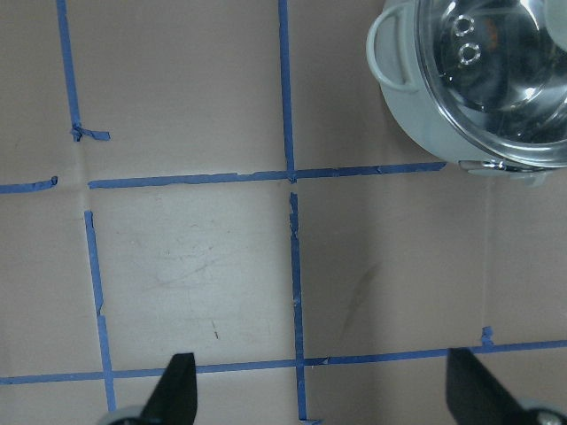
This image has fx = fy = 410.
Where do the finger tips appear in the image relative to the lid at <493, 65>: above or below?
In the image, the finger tips are below the lid at <493, 65>.
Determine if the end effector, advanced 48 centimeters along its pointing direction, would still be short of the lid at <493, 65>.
No
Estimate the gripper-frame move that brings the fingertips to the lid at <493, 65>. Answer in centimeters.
Shift 20.0 centimeters right, 18.1 centimeters up and 27.9 centimeters forward.
